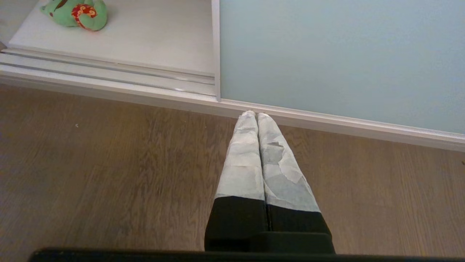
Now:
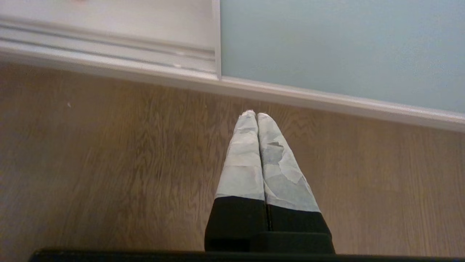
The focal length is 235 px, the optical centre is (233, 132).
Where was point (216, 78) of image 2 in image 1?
[216, 101]
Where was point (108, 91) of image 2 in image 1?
[114, 113]
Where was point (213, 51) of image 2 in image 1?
[212, 77]
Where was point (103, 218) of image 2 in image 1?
[103, 235]
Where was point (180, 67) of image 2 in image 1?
[182, 90]
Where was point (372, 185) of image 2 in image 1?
[367, 200]
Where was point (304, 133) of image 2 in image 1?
[299, 151]
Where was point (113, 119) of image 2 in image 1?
[117, 139]
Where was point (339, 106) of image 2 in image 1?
[330, 125]
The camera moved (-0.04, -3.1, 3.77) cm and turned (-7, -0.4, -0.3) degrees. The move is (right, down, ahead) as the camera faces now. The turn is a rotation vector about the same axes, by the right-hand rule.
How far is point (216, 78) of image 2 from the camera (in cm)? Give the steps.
Match in image 1: (216, 101)
Lens distortion: small
With the camera's turn undone = (216, 101) rotated by (7, 0.4, 0.3) degrees = (218, 71)
Disparity in y = 71 - 78 = -7 px, too small to triangulate
Depth: about 64.7 cm
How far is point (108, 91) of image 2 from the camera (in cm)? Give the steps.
Match in image 1: (114, 113)
Lens distortion: small
With the camera's turn undone = (114, 113) rotated by (7, 0.4, 0.3) degrees = (114, 83)
Disparity in y = 83 - 91 = -8 px, too small to triangulate
Depth: about 69.0 cm
